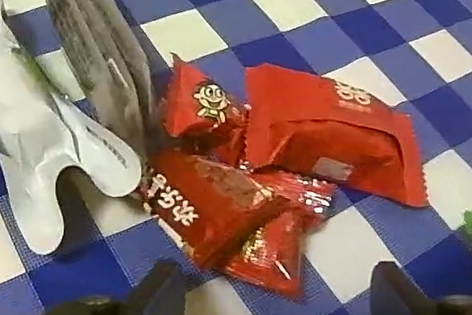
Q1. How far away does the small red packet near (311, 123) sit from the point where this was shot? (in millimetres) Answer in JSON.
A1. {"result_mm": 202}

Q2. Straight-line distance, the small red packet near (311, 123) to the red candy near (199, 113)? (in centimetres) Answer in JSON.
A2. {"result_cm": 3.8}

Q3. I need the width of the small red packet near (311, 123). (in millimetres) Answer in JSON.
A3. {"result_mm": 34}

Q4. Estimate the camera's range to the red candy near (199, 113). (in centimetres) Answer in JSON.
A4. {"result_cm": 19.5}

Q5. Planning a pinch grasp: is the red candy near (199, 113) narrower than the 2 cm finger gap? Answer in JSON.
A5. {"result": false}

